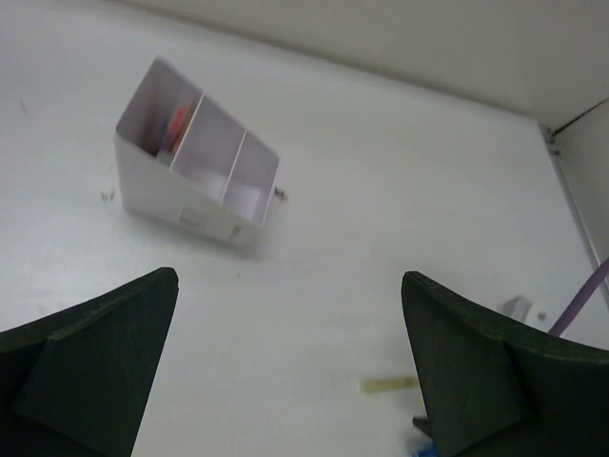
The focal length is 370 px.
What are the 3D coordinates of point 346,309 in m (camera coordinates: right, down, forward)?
(0.057, 0.093, 0.460)

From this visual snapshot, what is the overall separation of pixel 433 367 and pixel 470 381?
0.025m

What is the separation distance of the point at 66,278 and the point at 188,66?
318mm

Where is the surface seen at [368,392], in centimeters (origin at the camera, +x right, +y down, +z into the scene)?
(7.9, 18.3, 42.9)

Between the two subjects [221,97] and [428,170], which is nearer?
[221,97]

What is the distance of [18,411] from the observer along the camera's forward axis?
0.068 m

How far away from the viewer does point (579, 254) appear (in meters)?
0.695

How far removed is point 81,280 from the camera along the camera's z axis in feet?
1.178

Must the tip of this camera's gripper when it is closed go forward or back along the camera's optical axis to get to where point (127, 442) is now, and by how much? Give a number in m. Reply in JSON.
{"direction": "back", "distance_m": 0.039}

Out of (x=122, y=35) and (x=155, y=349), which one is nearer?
(x=155, y=349)

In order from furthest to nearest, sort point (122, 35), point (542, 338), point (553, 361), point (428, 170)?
point (428, 170)
point (122, 35)
point (542, 338)
point (553, 361)

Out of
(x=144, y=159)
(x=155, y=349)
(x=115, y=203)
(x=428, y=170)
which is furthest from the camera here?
(x=428, y=170)

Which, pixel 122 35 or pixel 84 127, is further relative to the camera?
pixel 122 35

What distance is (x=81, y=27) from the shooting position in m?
0.462

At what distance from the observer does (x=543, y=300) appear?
606mm

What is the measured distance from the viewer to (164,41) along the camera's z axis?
50.3 centimetres

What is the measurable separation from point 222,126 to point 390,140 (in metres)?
0.327

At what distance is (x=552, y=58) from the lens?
636 millimetres

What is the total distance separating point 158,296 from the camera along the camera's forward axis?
131 mm

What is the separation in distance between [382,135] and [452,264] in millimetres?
231

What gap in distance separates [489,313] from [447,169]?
1.936ft

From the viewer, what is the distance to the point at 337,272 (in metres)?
0.474

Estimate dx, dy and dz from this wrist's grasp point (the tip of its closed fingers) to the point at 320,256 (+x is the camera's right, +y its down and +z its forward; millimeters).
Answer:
(30, 11, 325)

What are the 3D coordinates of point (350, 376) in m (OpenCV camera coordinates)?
(0.058, 0.164, 0.428)

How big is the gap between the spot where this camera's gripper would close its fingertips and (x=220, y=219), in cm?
22.5

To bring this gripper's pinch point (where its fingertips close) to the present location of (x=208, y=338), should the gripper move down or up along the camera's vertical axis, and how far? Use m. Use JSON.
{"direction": "down", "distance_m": 0.091}

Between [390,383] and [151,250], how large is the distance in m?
0.314
